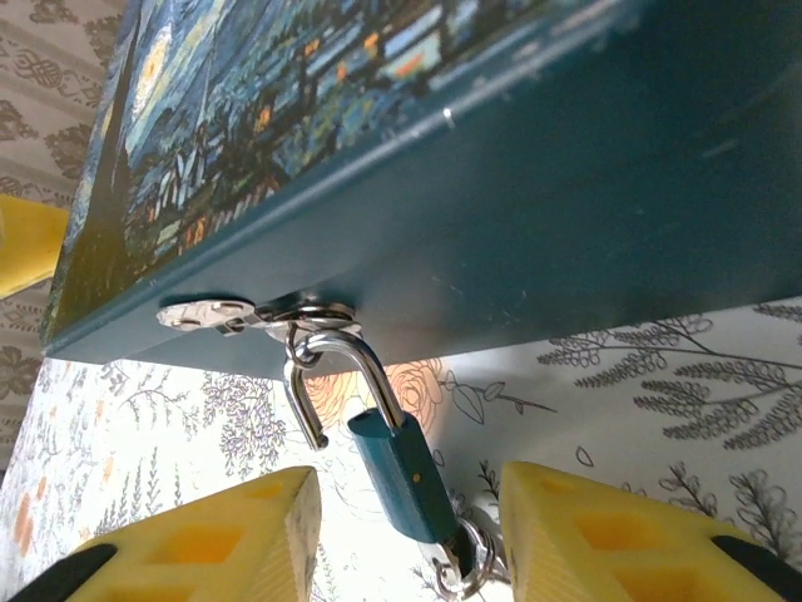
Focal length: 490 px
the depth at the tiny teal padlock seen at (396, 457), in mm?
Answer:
~96 mm
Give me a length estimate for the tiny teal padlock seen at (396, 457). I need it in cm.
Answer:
~2.9 cm
